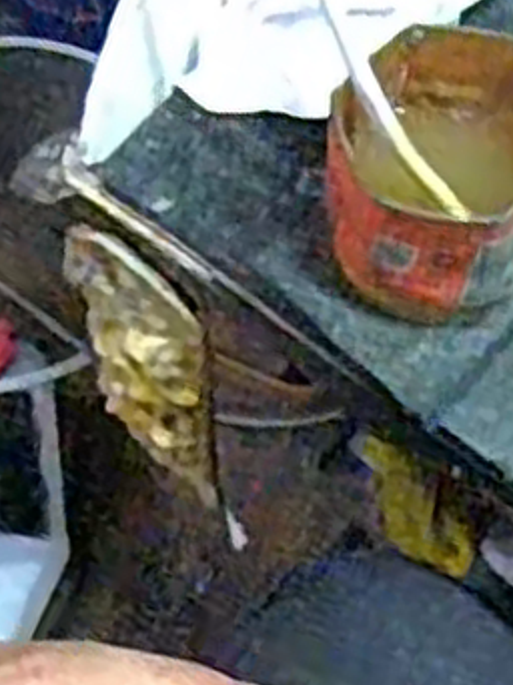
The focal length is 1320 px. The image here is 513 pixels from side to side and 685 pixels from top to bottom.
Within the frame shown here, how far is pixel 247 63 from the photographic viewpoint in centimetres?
53.5

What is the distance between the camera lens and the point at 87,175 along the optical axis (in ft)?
1.81

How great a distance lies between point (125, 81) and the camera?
0.53 meters

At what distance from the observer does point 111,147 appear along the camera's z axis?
1.770ft

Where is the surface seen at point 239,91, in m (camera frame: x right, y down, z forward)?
(-0.007, -0.104, 0.541)

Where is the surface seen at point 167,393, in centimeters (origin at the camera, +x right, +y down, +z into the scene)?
(-4.0, 2.3, 61.0)

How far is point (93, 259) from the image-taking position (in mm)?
565

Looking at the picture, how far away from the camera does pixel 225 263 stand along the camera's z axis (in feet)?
1.67

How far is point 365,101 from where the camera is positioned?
1.418ft

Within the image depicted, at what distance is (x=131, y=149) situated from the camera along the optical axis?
0.54 meters

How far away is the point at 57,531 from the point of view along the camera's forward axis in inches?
39.81
